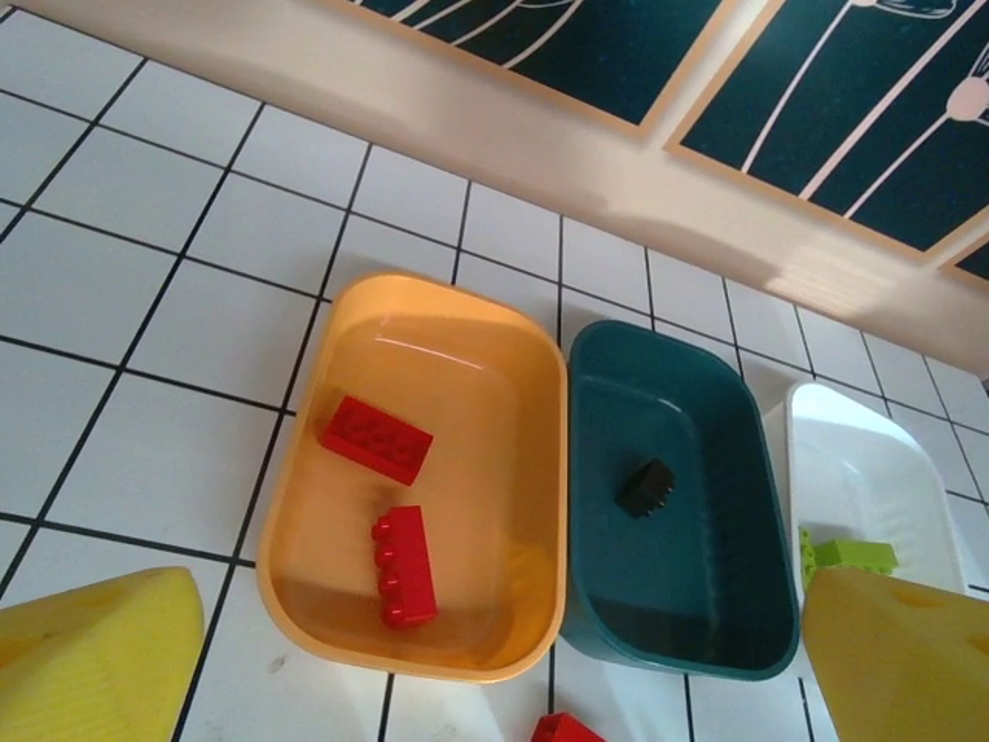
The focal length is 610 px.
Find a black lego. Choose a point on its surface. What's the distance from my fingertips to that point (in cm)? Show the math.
Where the fingertips would meet: at (500, 597), depth ≈ 9.4 cm
Black lego: at (646, 487), depth ≈ 43.5 cm
Ahead = object depth − fingertip depth = 43.5 − 9.4 = 34.1 cm
Right of the fingertips ≈ 10.9 cm
Down from the fingertips ≈ 4.6 cm
Distance = √(ahead² + right² + down²) = √(34.1² + 10.9² + 4.6²) = 36.1 cm
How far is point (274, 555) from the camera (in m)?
0.34
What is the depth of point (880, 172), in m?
0.57
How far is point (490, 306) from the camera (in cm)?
43.2
